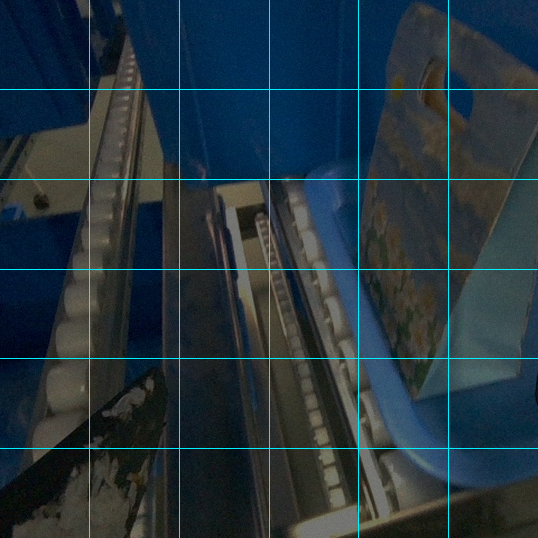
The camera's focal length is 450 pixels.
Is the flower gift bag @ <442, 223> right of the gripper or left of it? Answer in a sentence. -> Relative to the gripper, the flower gift bag @ <442, 223> is on the right.
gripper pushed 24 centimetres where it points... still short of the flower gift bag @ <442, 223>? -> No
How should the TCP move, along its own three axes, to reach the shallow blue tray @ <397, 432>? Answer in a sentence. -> I can touch the shallow blue tray @ <397, 432> with my fingertips by moving 2.5 centimetres to the right, 8.7 centimetres down and 5.7 centimetres forward.
